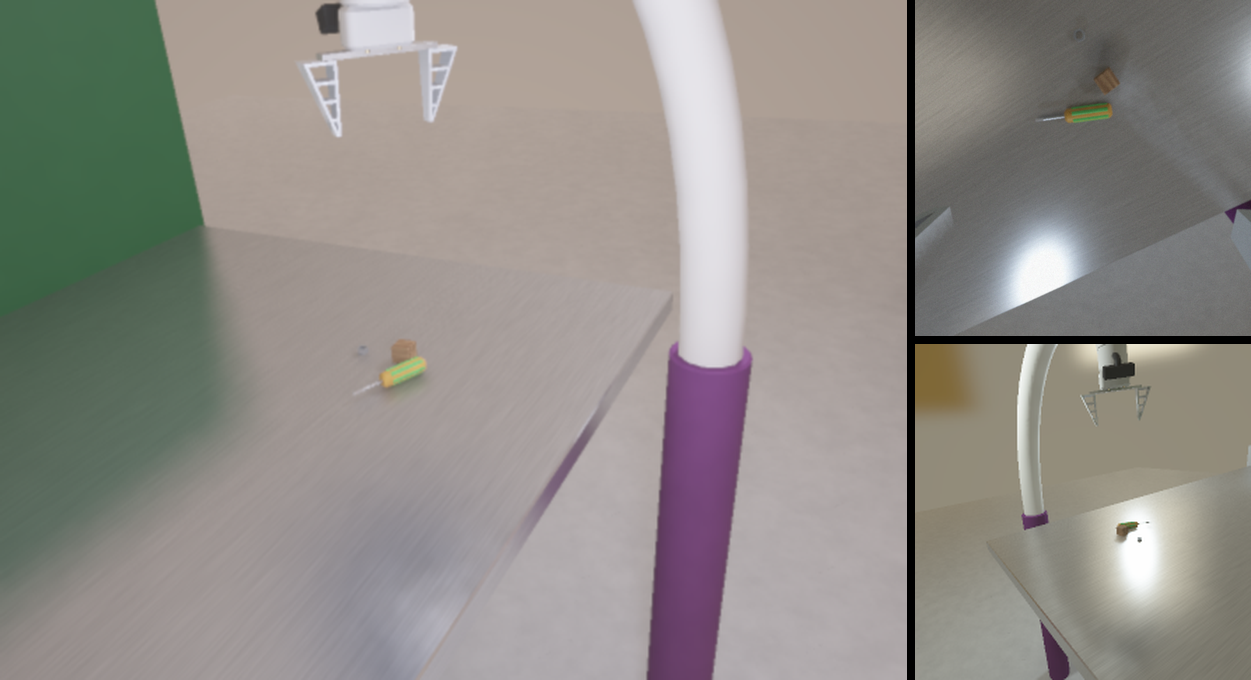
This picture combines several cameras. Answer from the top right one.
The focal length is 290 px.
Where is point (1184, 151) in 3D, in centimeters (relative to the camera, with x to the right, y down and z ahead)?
(13.6, -2.2, 38.3)

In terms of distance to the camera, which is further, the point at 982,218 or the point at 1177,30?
the point at 982,218

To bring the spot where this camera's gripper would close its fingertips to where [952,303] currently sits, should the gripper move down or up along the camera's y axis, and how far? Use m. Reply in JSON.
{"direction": "down", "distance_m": 0.217}

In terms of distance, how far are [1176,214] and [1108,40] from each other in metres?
0.255

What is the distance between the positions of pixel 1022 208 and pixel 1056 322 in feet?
4.242

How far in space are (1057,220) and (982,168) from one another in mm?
132

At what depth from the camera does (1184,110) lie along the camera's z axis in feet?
1.192

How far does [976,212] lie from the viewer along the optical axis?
43.9 centimetres

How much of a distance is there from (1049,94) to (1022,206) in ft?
0.555

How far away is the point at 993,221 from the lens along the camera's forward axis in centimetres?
44.4

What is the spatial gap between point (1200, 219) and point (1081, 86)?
0.254 metres

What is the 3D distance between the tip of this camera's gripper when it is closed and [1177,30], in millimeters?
309

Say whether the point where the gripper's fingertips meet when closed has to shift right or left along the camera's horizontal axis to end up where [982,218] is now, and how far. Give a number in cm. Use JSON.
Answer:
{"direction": "left", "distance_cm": 15.5}

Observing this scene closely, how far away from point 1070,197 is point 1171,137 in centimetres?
16.4

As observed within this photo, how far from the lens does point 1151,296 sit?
1.393m

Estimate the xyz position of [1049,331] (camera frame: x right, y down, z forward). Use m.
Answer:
(-0.174, 0.856, 1.522)

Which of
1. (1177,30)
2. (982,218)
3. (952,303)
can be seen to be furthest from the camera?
(952,303)

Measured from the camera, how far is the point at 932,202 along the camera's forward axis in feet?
1.437

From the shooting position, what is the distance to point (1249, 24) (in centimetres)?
32.4

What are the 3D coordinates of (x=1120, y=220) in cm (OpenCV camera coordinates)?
(5.6, 7.9, 42.9)

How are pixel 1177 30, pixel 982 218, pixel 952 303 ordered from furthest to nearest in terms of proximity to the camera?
pixel 952 303, pixel 982 218, pixel 1177 30

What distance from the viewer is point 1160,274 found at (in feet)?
4.397

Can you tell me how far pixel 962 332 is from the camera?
5.133ft

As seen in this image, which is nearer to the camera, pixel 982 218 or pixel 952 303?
pixel 982 218

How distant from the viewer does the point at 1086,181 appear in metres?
0.409
